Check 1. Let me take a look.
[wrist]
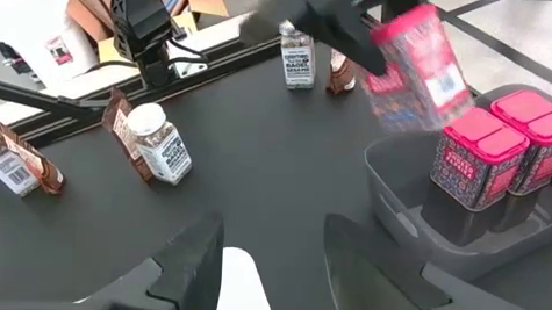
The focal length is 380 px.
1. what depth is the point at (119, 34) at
0.565 m
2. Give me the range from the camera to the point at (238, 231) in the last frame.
0.436 m
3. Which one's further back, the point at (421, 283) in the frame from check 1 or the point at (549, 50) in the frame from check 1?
the point at (549, 50) in the frame from check 1
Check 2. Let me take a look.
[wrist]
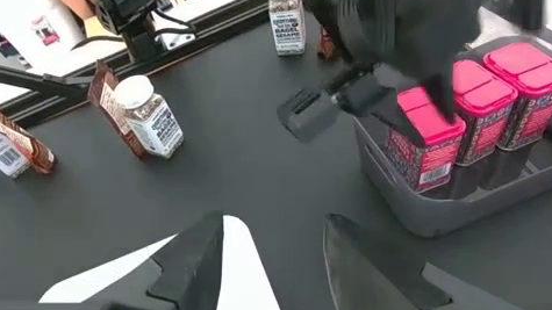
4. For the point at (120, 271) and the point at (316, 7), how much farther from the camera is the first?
0.044 m
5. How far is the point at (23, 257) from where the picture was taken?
0.432 m
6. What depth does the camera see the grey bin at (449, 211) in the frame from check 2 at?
0.330 m
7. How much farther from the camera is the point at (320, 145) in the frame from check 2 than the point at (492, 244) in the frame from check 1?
0.081 m
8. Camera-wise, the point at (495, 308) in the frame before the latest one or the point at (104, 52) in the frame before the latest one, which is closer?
the point at (495, 308) in the frame before the latest one
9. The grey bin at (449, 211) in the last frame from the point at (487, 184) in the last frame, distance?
0.095 m
